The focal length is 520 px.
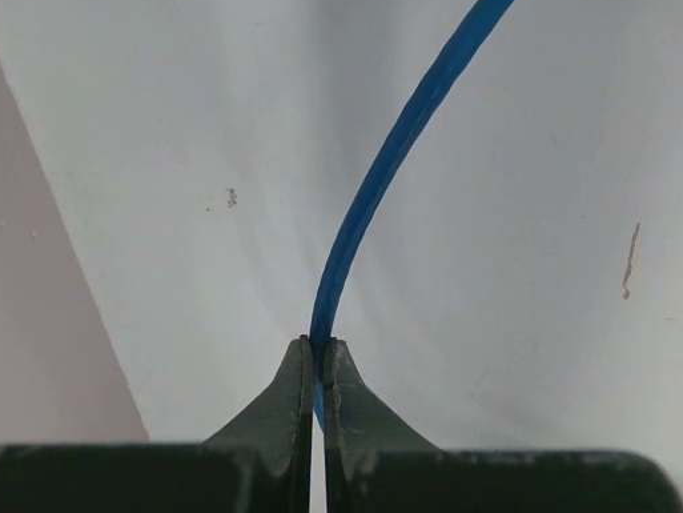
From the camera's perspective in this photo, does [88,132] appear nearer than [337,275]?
No

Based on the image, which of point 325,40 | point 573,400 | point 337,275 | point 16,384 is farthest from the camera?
point 16,384

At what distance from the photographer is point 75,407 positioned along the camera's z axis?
30.4 cm

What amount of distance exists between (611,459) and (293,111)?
0.159 m

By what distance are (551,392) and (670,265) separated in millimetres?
63

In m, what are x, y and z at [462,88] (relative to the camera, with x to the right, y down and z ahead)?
(0.035, -0.048, 0.152)

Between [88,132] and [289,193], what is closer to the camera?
[289,193]

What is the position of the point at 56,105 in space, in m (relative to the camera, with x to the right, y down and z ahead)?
(-0.120, -0.063, 0.217)

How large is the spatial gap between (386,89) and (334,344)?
80 mm

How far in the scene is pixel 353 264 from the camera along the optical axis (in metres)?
0.197

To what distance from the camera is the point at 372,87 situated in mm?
162

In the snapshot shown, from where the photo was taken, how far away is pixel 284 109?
177mm

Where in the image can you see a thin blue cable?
[388,160]

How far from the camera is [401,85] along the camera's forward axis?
0.520 feet

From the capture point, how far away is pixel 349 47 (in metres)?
0.159

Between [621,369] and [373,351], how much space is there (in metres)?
0.090

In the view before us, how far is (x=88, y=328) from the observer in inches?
11.26

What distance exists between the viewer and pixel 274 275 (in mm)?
215
